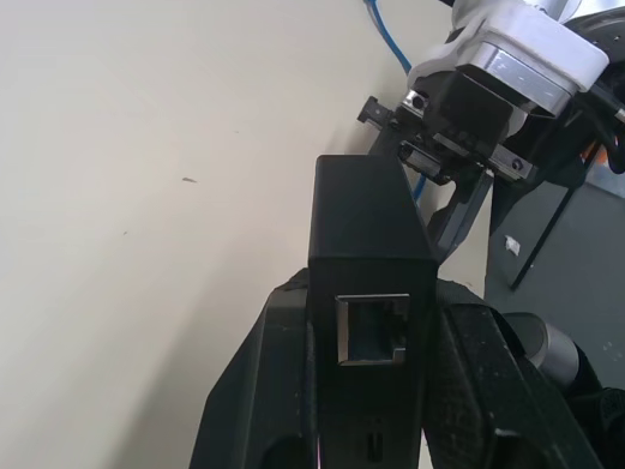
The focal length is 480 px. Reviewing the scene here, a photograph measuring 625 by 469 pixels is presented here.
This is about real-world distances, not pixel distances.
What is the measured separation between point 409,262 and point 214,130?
0.711 feet

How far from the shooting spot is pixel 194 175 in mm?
240

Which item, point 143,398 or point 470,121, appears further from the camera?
point 470,121

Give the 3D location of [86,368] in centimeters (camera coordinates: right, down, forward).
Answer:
(-7.7, 4.6, 16.2)

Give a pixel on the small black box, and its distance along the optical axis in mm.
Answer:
(371, 318), 75 mm

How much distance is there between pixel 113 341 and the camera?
171 mm

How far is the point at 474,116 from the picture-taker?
21.1 cm

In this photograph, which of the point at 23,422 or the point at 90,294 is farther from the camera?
the point at 90,294

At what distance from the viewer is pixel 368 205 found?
9.0 centimetres

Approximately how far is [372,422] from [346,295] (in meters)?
0.025

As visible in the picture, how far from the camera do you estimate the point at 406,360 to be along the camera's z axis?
7.6cm

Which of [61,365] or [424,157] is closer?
[61,365]

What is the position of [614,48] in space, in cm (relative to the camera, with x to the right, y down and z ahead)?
(16.4, -10.1, 25.2)

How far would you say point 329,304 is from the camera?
7.5 centimetres

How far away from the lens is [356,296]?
2.92 inches

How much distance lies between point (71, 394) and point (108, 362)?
15 mm

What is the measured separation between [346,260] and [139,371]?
124 millimetres

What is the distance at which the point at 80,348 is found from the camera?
0.544 feet
